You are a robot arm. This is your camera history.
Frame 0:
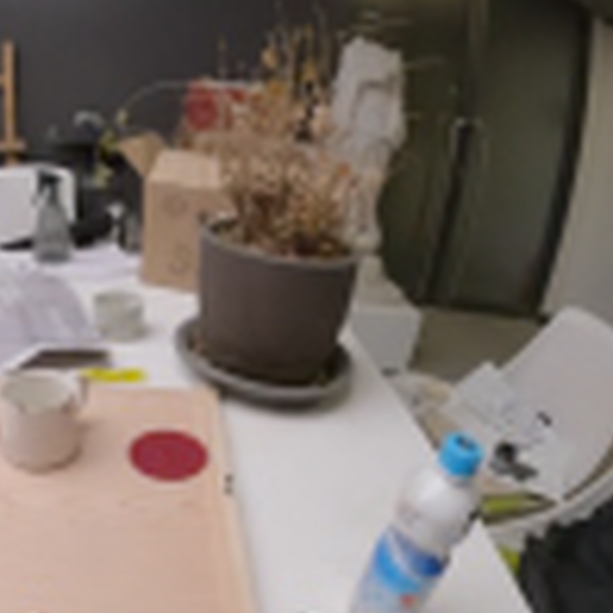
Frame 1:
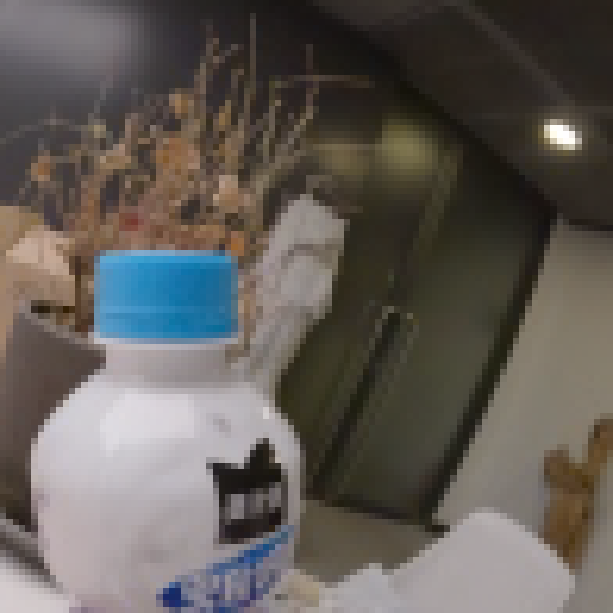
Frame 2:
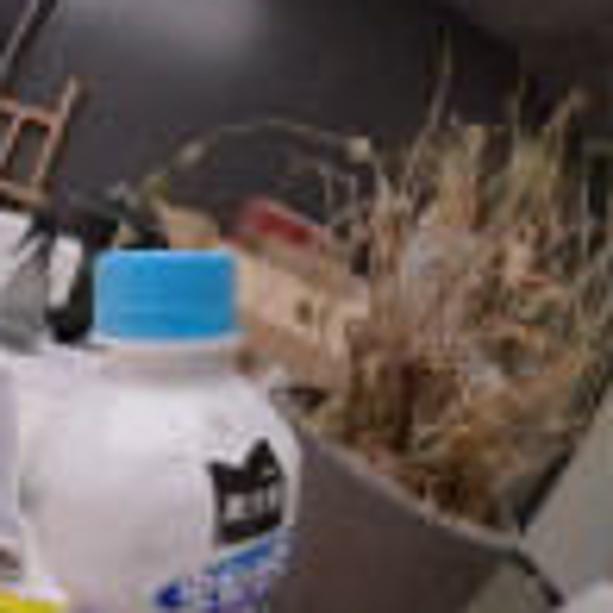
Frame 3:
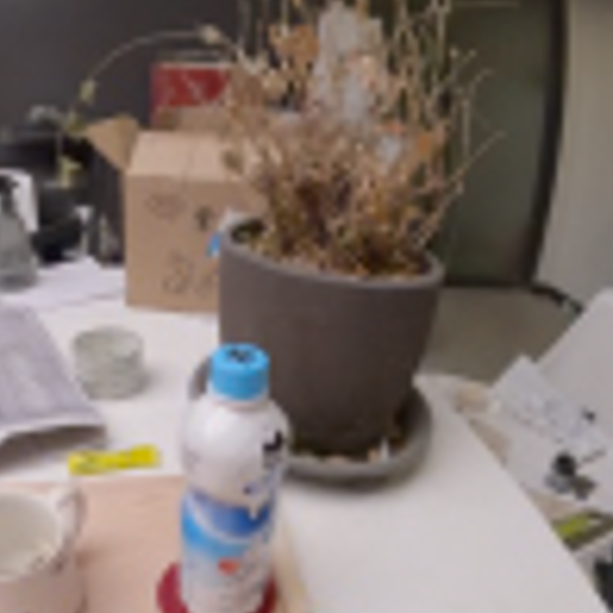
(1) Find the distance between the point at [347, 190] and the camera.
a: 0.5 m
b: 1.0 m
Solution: a
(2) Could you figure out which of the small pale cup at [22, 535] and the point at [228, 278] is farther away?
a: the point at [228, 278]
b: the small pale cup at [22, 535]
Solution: a
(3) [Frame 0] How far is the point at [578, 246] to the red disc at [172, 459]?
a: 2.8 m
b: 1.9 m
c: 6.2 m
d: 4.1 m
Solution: d
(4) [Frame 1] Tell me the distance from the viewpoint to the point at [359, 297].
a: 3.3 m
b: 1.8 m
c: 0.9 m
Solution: a
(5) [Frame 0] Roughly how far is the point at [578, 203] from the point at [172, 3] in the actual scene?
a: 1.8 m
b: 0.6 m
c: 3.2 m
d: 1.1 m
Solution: c
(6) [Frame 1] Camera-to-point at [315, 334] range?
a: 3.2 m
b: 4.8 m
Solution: a
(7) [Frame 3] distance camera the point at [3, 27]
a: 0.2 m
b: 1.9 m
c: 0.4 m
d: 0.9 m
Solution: b
